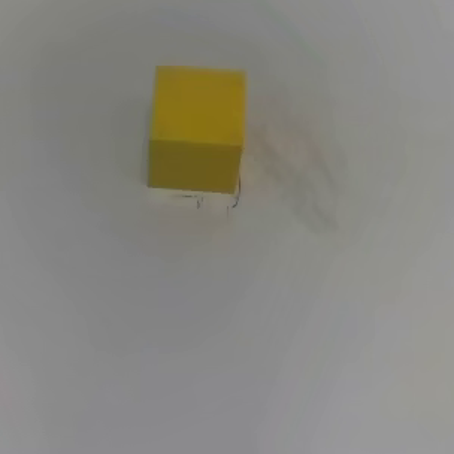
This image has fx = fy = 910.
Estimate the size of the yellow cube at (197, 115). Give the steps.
True size ≈ 4.8 cm
Edges: (193, 190), (201, 70)
Apparent size = √((201 − 193)² + (190 − 70)²) = 120 px
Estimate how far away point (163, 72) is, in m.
0.345
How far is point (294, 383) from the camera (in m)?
0.318
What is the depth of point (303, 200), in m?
0.359
